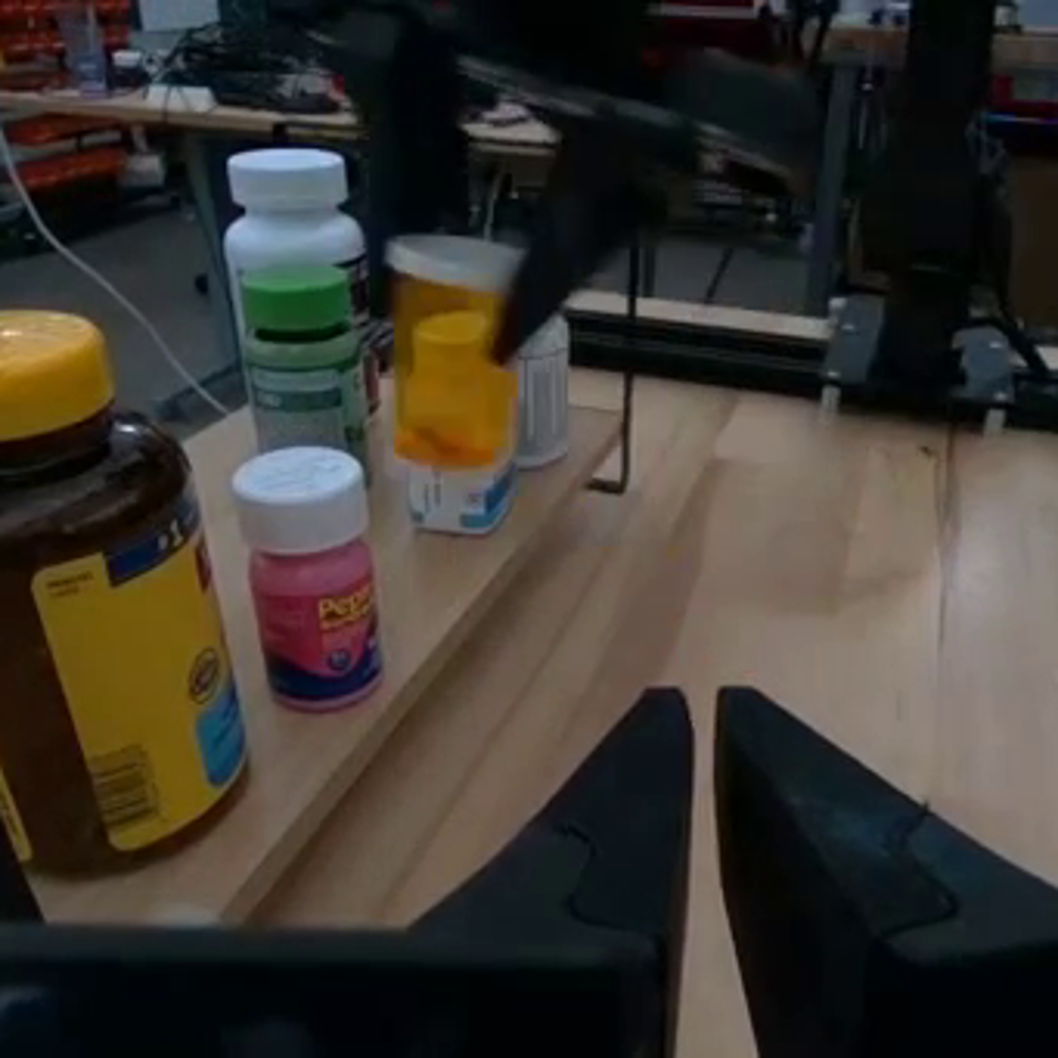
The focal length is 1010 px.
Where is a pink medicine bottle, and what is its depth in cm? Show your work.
Pixel: (296, 485)
Opposite edges: (292, 447), (338, 704)
Apparent size = √((338 - 292)² + (704 - 447)²) = 261 px
True size ≈ 8.3 cm
Distance = focal length · true size / apparent size = 1010 · 8.3 / 261 = 32.1 cm
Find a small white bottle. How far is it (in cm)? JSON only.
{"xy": [290, 181], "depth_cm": 44.1}
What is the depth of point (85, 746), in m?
0.244
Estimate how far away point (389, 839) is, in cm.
34.3
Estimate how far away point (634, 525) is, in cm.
53.7
